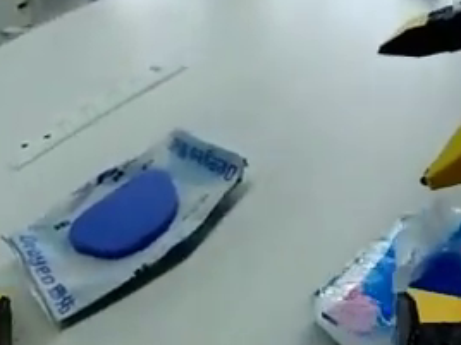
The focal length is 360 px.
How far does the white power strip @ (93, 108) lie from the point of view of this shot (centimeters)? I'd estimate 49.3 centimeters.
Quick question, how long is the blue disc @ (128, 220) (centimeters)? Roughly 10.2 centimeters.
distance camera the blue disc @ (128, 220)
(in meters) The camera is 0.310 meters from the blue disc @ (128, 220).
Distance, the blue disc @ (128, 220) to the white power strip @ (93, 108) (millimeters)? Around 231 millimeters.
